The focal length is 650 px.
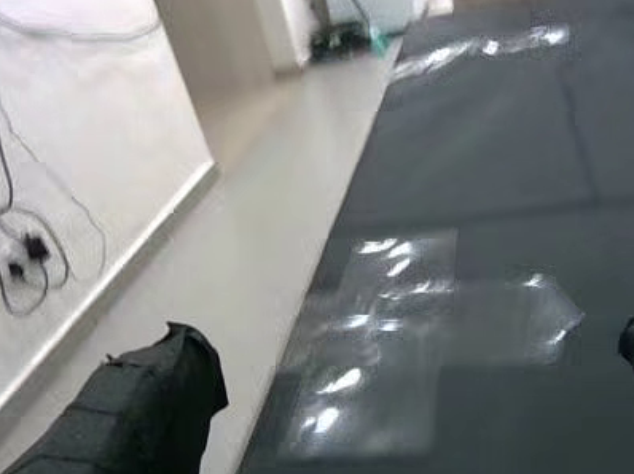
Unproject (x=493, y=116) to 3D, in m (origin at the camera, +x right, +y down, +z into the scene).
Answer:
(0.132, -0.090, 0.481)

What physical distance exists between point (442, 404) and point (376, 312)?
2.81 inches

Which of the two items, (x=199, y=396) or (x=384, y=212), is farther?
(x=384, y=212)

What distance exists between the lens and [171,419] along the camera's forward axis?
0.083 m

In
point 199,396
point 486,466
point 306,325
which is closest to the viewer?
point 199,396

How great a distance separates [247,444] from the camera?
252mm

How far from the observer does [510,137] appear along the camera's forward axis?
1.445ft

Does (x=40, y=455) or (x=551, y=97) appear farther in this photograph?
(x=551, y=97)

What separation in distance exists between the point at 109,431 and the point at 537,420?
187 millimetres

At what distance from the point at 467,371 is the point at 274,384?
8.3 centimetres

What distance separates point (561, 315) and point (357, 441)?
0.104 meters

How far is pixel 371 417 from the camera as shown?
0.246 m

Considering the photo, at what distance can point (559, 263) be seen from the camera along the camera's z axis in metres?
0.302

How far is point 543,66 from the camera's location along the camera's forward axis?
0.550m

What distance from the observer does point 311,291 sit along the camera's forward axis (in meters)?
0.335

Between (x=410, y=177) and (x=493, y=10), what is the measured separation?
43.7 centimetres

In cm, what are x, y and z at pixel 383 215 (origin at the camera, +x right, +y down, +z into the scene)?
(4.0, -1.3, 39.0)

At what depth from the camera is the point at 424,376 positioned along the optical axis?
258 mm

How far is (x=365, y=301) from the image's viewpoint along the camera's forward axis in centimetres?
31.5

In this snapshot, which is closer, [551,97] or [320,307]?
[320,307]

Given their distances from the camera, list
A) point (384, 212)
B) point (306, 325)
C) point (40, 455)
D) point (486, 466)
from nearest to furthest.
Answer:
point (40, 455), point (486, 466), point (306, 325), point (384, 212)

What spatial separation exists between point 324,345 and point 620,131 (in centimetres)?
25.5

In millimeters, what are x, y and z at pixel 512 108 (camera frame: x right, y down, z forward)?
(147, -97, 484)
